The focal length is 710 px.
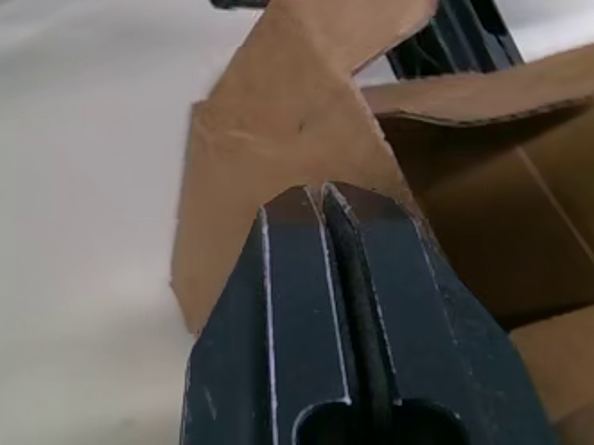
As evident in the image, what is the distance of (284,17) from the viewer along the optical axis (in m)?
0.11

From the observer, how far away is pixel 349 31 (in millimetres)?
105

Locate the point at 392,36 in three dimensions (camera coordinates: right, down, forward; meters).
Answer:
(0.014, -0.027, 0.102)

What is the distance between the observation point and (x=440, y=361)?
0.06 metres

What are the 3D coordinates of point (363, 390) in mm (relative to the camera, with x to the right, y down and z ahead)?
(6, 15, 65)

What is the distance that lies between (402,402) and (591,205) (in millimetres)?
84

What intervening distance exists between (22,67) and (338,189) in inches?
6.26

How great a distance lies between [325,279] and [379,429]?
0.051 ft

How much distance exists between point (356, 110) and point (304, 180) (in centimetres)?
1.5

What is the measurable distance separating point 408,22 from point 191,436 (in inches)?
2.63

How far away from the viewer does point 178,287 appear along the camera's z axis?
6.85 inches

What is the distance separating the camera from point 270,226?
0.264ft

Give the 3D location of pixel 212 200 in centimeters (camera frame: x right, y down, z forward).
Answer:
(-1.6, -0.4, 13.3)

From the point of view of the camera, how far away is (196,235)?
14.8 centimetres

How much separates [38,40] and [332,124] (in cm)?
15.2

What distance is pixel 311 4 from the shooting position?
0.11 m

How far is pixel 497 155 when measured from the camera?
0.13 m

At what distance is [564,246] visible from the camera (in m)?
0.13
